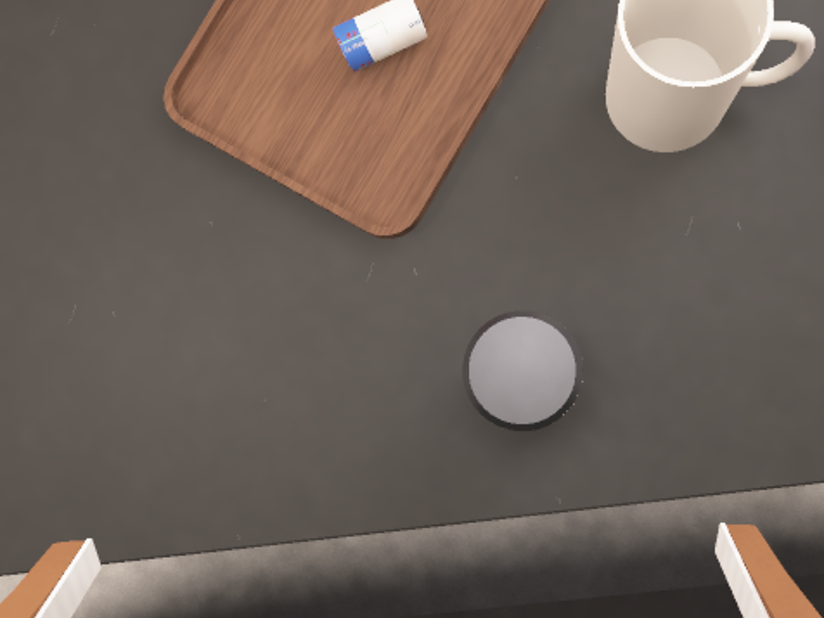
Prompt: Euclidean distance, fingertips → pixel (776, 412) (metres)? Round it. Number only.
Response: 0.42

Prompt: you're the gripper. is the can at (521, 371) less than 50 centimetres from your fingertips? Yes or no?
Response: Yes.

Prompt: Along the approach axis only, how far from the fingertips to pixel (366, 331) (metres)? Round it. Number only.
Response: 0.37

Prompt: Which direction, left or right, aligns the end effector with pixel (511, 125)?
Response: right

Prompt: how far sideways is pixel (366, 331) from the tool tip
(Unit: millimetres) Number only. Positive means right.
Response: -65

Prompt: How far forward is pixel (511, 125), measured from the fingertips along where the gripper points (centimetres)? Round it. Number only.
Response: 44

